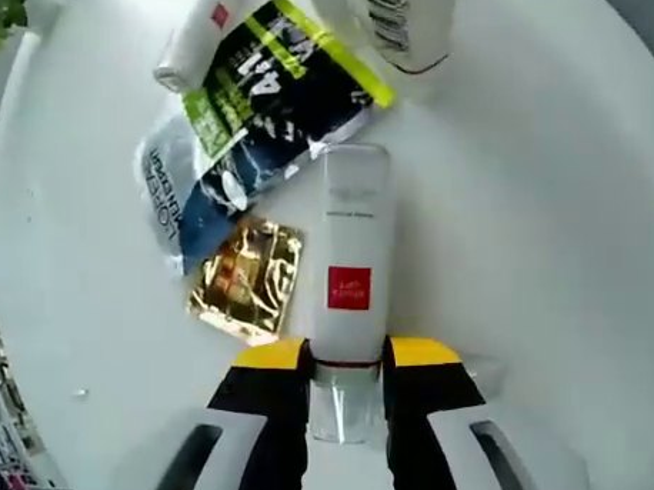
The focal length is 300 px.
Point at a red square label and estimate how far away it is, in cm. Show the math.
Pixel: (349, 282)
Edges: (329, 287), (370, 289)
Size in pixels = √((370 - 329)² + (289 - 287)²) = 41 px
Physical size ≈ 1.5 cm
Depth = focal length × physical size / size in pixels = 300 × 1.5 / 41 = 11.0 cm
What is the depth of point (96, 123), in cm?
21.4
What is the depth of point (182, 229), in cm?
16.5
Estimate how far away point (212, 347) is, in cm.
15.4
